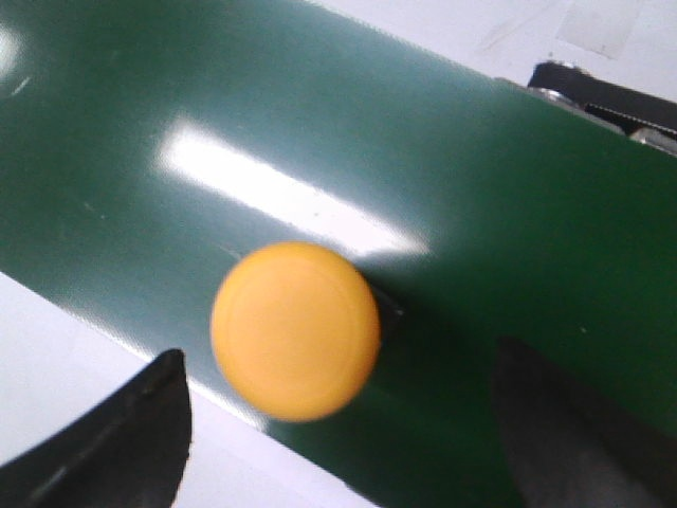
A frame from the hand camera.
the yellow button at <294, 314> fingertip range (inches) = 0.8
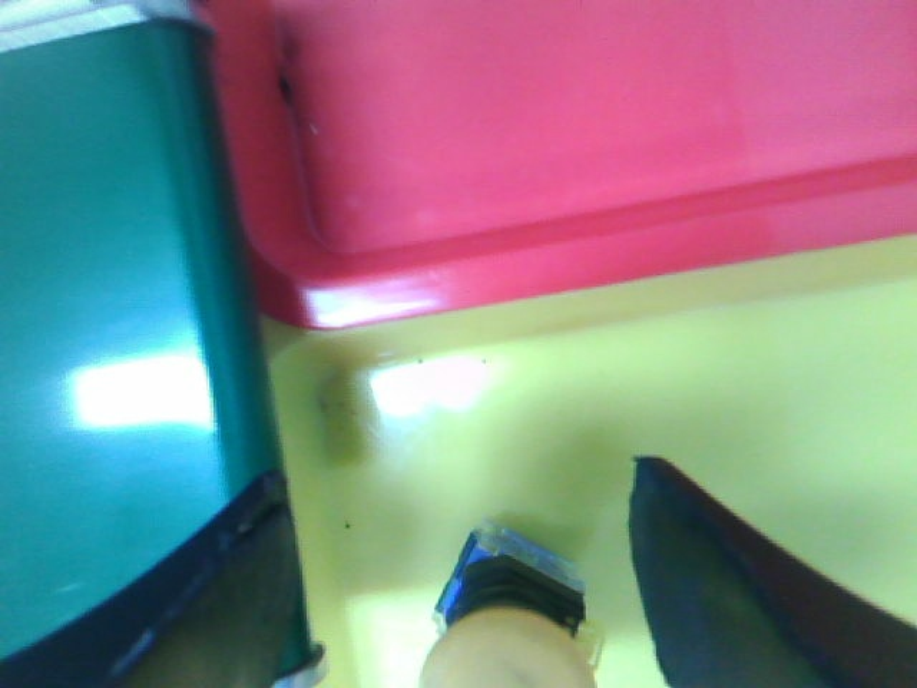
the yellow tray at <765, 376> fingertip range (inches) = 5.6
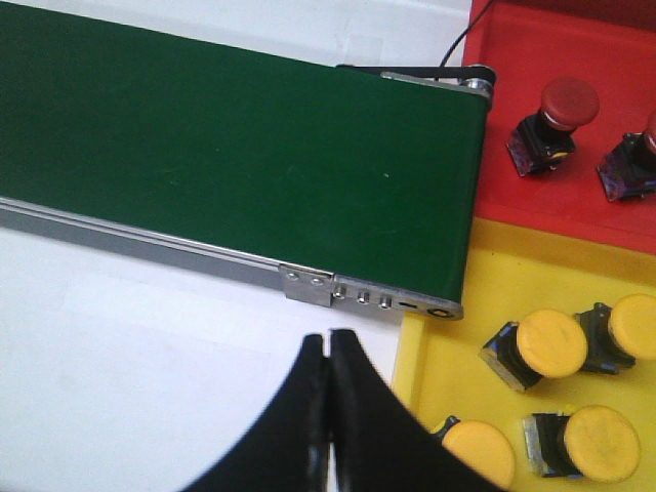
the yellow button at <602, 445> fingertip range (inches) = 8.5
